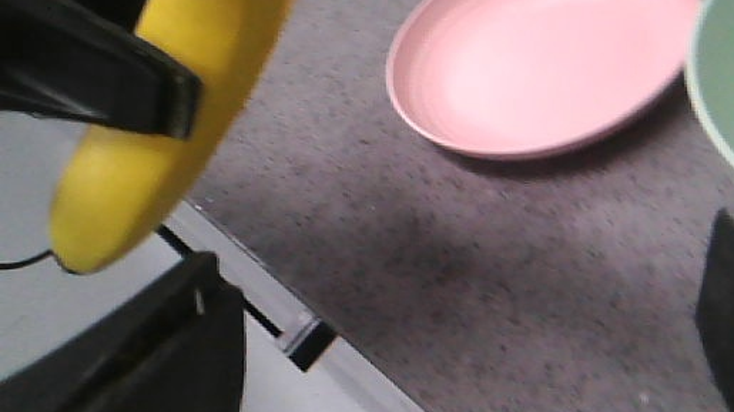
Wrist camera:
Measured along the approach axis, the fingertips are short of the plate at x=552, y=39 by 34.8 cm.
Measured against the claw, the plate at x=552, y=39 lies right.
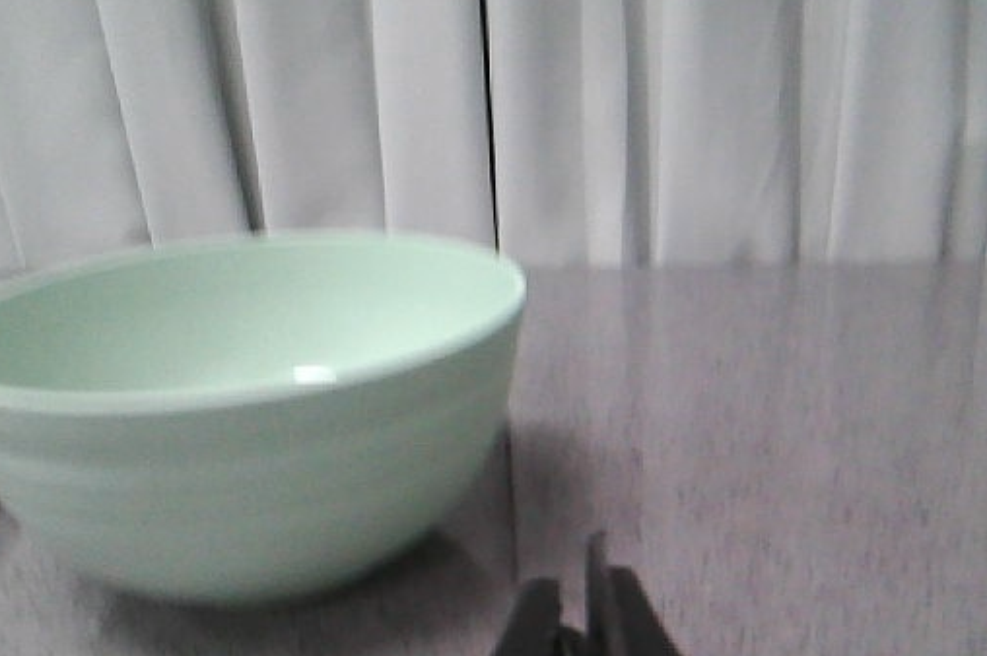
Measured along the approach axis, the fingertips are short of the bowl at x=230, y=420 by 13.5 cm.
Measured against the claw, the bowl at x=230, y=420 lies left.
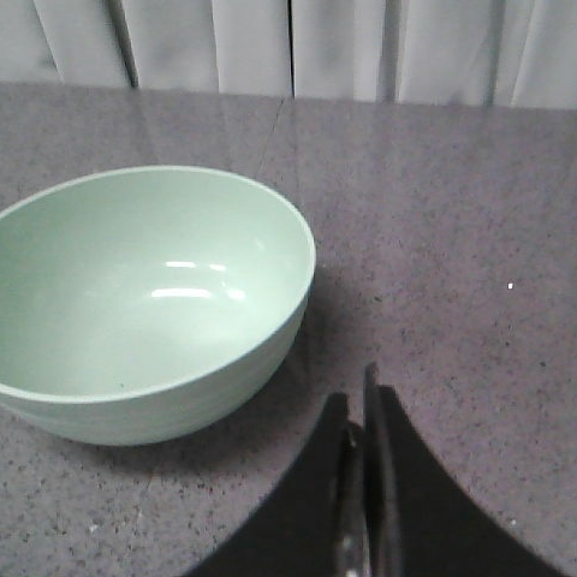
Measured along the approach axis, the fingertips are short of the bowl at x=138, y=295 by 28.2 cm.
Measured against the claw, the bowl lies left.
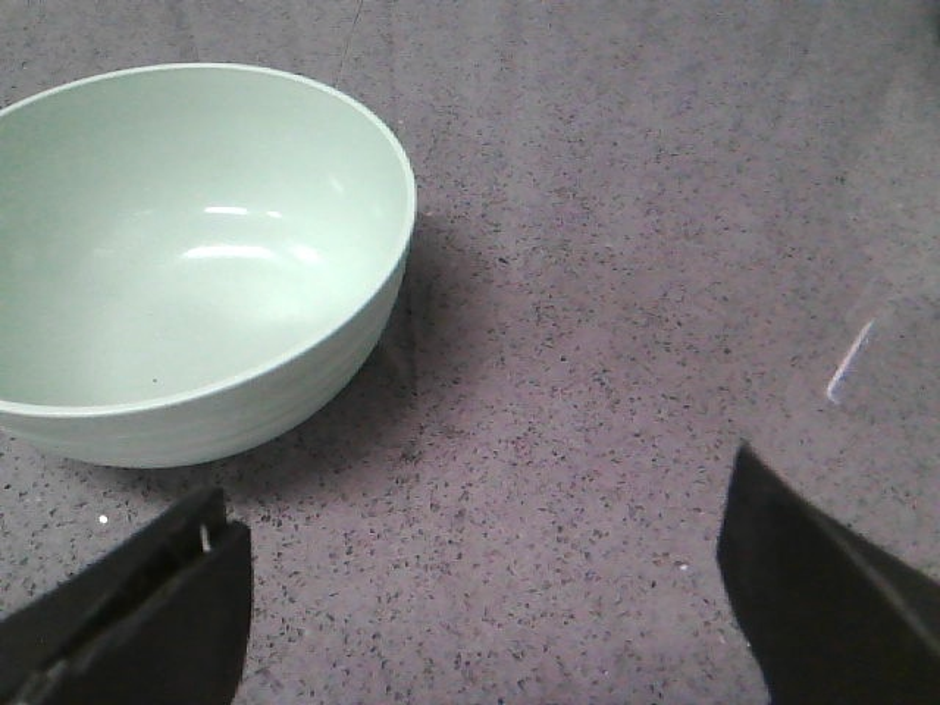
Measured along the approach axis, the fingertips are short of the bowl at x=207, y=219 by 26.6 cm.
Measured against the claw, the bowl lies left.
